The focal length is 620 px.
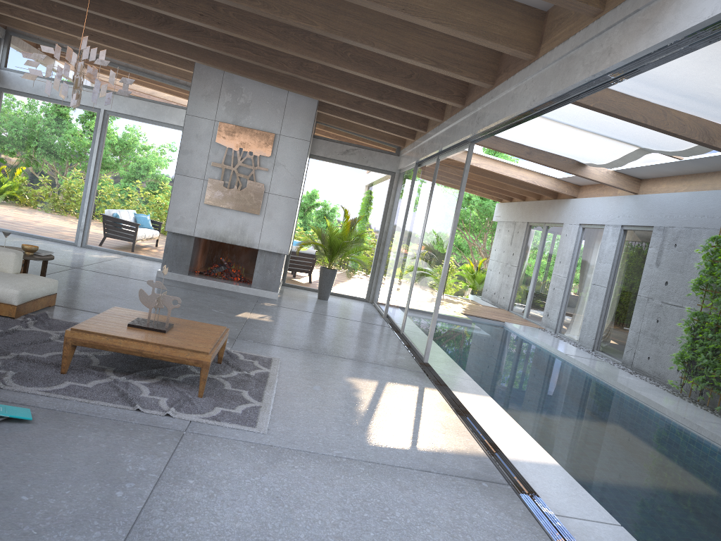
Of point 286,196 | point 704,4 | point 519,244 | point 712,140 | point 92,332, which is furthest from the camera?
point 519,244

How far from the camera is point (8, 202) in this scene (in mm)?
11988

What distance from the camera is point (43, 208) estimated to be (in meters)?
12.1

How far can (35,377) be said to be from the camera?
4327 mm

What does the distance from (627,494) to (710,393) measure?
4591mm

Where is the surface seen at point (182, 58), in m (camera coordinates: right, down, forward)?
(-2.98, -3.55, 10.43)

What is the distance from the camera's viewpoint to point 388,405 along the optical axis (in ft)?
17.9

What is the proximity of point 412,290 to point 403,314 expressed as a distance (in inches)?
22.5

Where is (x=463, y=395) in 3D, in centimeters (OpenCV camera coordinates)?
(106, 128, 640)

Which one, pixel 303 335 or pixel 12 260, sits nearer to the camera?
pixel 12 260

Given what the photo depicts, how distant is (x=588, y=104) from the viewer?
282 inches

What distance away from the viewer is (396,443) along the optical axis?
4.52 metres

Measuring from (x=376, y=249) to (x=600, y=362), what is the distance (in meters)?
4.72

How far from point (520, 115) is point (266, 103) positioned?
5.63 meters

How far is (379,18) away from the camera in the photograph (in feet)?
20.2

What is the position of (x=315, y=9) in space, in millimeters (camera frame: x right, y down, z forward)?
(-444, -2548, 6099)

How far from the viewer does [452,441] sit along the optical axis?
4.83 meters

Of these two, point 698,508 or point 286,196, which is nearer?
point 698,508

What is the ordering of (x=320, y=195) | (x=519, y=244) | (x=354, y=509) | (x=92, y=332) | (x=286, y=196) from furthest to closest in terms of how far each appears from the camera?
(x=519, y=244) > (x=320, y=195) > (x=286, y=196) > (x=92, y=332) > (x=354, y=509)

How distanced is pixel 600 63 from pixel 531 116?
1575 millimetres

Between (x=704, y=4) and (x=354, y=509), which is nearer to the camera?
(x=704, y=4)

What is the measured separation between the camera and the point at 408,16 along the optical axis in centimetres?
507

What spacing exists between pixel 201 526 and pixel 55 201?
10848mm
